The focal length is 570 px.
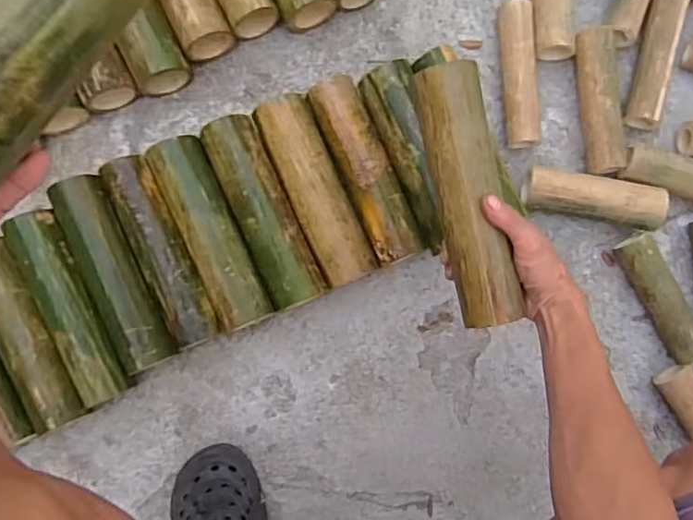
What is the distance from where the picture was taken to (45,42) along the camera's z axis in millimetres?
289

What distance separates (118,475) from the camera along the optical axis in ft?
2.460

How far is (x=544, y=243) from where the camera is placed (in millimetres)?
503

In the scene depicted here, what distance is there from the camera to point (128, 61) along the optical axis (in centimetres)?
73.8

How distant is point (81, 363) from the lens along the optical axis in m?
0.701

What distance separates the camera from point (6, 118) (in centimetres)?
29.0

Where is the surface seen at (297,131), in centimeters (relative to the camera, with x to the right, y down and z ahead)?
(-5.5, -15.2, 71.1)

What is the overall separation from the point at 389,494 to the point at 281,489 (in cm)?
14.1

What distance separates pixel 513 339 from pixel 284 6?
509 mm

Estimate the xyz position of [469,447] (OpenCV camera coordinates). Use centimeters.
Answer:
(16.7, 25.2, 73.0)

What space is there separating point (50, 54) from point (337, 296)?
1.642ft

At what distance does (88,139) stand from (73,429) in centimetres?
37.2

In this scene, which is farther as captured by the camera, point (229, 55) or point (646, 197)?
point (229, 55)

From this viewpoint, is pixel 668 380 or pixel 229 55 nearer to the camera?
pixel 668 380

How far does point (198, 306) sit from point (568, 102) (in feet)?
1.808

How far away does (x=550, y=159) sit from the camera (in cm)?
75.1

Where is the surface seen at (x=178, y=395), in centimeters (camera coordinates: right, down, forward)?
(-21.3, 17.9, 75.6)

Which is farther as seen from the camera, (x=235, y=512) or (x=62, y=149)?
(x=62, y=149)

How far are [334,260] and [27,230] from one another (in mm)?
358

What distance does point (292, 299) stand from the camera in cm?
68.7

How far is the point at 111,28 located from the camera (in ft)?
1.006
